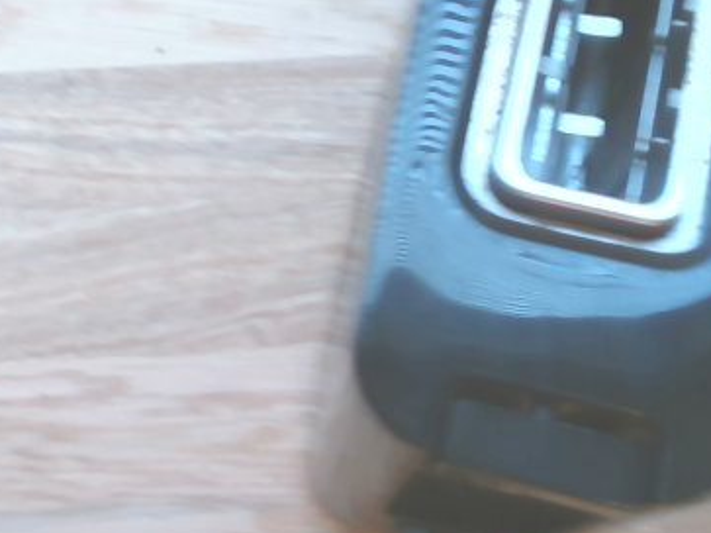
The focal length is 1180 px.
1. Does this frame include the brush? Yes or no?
no
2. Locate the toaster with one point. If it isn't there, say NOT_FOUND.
(602, 138)
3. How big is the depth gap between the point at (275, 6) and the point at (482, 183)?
172 mm
